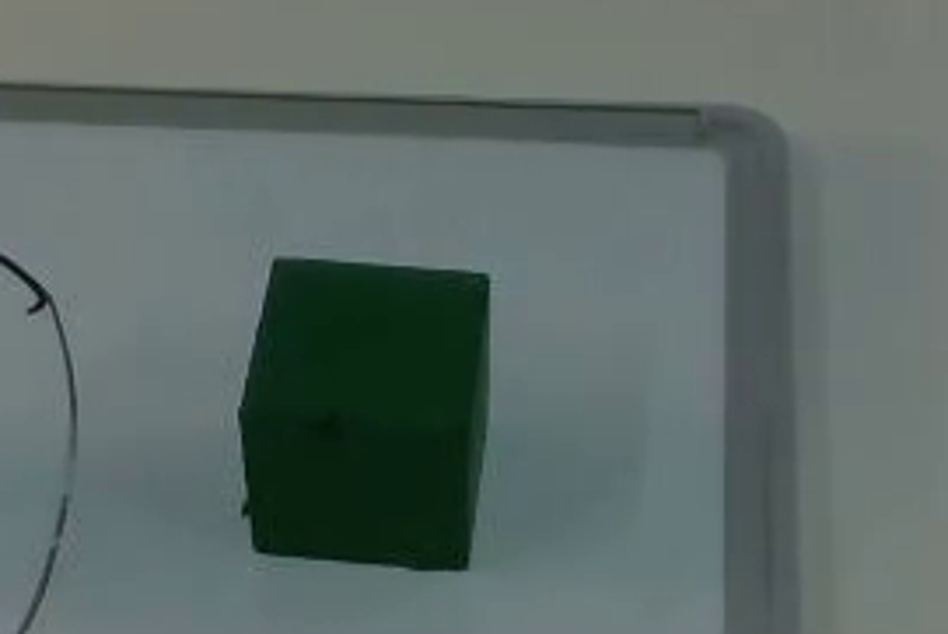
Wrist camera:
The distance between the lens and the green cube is 44.9 centimeters.
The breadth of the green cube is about 5.1 centimeters.
